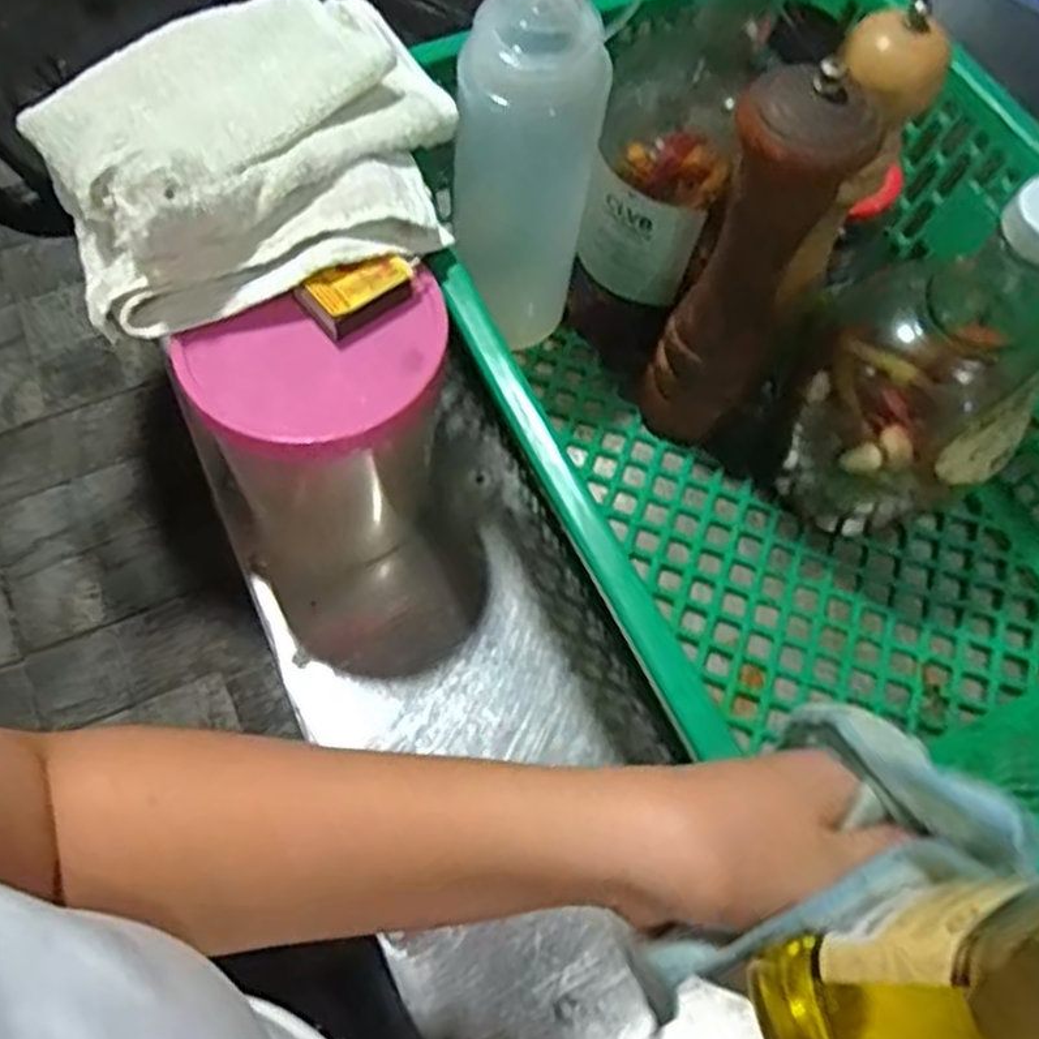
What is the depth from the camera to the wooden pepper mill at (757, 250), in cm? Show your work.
Opposite edges: (838, 67), (652, 433)
Real size across the line of sight ≈ 23.0 cm
Apparent size = √((838 - 652)² + (433 - 67)²) = 411 px
Focal length ≈ 920 px
Depth = focal length × real size / apparent size = 920 × 23.0 / 411 = 51.5 cm
